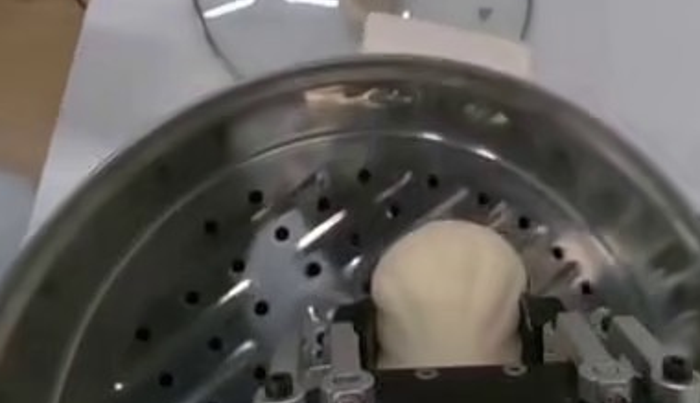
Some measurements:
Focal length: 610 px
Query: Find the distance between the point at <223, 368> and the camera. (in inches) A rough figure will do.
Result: Approx. 11 inches.
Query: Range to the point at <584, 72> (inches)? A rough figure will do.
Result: Approx. 19 inches.
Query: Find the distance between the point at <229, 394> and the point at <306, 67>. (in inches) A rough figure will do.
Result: Approx. 6 inches.
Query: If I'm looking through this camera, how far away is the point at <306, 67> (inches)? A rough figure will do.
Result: Approx. 9 inches.
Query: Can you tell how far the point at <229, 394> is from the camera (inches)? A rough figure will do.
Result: Approx. 11 inches.
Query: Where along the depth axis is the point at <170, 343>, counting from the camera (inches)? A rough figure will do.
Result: Approx. 11 inches.
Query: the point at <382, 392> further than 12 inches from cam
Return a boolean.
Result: False
